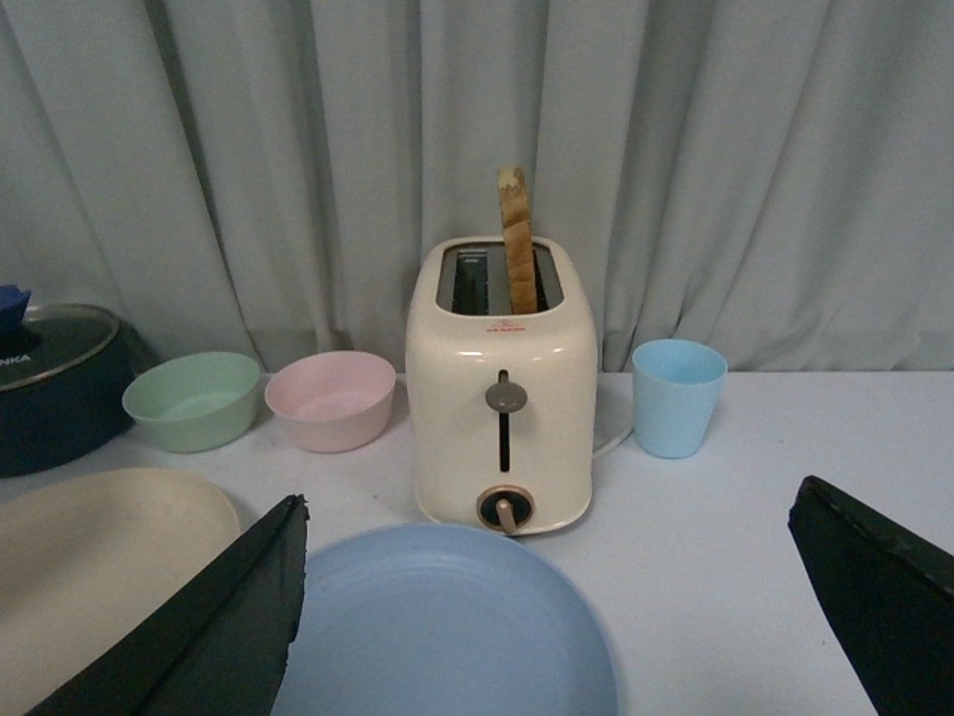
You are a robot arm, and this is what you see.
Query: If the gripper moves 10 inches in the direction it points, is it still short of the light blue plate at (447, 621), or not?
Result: no
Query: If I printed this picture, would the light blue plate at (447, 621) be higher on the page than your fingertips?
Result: no
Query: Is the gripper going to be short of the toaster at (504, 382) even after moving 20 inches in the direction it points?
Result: no
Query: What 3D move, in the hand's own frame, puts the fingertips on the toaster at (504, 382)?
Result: 0.3 inches to the right; 4.4 inches down; 8.7 inches forward
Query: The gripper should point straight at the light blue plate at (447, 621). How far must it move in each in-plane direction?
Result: 1.1 inches to the left; 10.0 inches down
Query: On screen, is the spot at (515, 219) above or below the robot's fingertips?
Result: above
